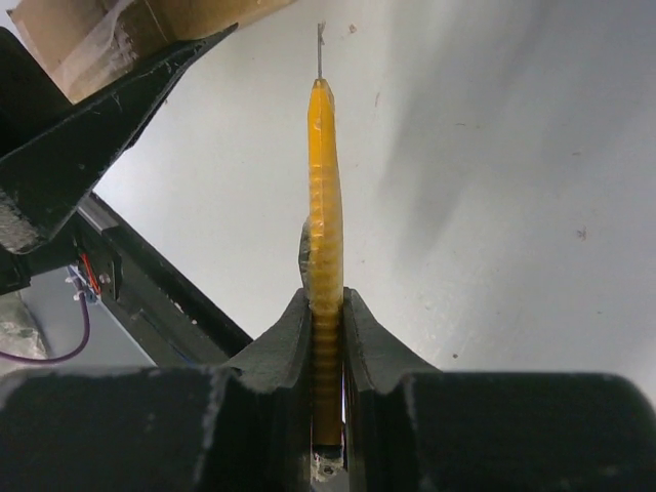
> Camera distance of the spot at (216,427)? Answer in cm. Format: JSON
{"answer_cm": 3.8}
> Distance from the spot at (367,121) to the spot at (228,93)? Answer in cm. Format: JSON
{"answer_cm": 11.2}
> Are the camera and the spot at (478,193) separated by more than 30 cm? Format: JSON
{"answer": false}
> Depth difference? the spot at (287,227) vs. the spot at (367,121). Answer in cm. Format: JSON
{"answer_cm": 6.3}
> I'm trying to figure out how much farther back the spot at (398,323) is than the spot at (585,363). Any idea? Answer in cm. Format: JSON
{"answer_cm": 6.1}
